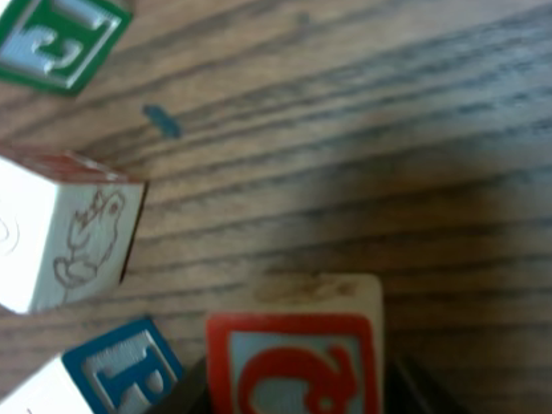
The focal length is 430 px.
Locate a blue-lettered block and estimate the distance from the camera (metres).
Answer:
(97, 392), 0.094 metres

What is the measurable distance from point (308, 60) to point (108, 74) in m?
0.057

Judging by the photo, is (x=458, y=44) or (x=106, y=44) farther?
(x=106, y=44)

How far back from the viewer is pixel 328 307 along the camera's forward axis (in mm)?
74

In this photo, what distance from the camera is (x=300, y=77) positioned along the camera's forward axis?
0.101m

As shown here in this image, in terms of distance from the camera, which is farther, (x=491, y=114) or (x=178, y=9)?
(x=178, y=9)

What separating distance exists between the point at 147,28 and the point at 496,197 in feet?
0.313

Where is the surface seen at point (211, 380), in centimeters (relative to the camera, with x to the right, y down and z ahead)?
(-1.1, 3.1, 7.6)

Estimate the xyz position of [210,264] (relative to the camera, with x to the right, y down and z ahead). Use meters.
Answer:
(-0.017, 0.015, 0.112)

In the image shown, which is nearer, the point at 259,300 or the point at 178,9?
the point at 259,300

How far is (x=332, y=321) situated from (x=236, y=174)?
0.051m

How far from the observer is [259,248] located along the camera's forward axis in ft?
0.351

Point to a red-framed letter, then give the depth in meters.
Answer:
(297, 377), 0.072 meters

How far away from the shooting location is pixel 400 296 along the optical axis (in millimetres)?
95

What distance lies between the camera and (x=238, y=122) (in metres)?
0.108

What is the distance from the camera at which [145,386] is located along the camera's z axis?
10.5 cm

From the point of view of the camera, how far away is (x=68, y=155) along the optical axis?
119 mm

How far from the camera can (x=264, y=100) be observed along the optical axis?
0.105 m

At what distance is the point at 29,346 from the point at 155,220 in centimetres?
6.2

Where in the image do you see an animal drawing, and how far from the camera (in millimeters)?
(88, 240), 104 millimeters
